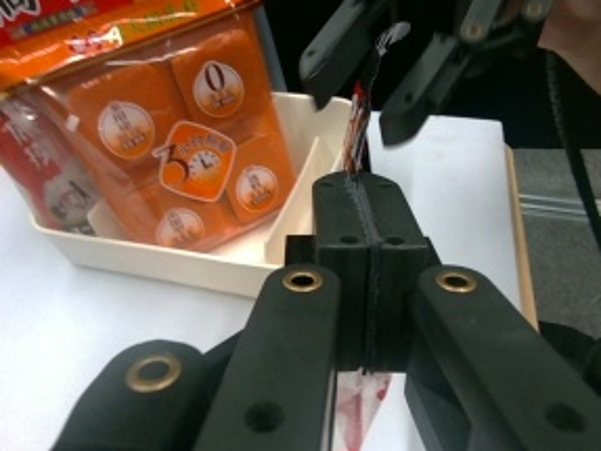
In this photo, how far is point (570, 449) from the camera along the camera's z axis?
0.044 m

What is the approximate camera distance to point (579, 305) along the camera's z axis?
1.082 m

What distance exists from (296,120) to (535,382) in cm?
32.8

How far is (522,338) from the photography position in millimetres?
62

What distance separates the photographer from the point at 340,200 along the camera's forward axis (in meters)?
0.112

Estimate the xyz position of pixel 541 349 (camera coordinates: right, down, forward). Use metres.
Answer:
(0.033, 0.017, 0.060)

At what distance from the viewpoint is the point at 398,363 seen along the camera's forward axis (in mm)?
92

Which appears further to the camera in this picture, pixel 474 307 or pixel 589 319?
pixel 589 319

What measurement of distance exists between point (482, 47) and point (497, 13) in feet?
0.041

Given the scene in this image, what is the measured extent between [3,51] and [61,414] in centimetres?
21.6

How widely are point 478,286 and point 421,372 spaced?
0.019 metres

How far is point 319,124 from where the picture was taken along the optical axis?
359 millimetres

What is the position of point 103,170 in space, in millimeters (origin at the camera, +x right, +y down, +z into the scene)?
(-126, -35, 298)

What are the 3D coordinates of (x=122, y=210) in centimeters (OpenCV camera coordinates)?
(-12.1, -1.0, 31.4)

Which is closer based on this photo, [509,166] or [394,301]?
[394,301]

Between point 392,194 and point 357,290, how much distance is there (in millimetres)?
39

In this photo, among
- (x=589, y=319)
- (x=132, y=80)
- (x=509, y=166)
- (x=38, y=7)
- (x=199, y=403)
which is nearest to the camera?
(x=199, y=403)

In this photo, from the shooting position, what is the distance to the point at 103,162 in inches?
11.54

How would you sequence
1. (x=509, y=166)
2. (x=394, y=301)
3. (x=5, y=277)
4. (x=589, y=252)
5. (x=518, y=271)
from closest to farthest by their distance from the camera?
(x=394, y=301) → (x=518, y=271) → (x=5, y=277) → (x=509, y=166) → (x=589, y=252)

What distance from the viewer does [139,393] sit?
57 millimetres

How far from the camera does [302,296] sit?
7.5 cm

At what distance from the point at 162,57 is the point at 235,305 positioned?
0.571ft

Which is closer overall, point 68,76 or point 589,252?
point 68,76
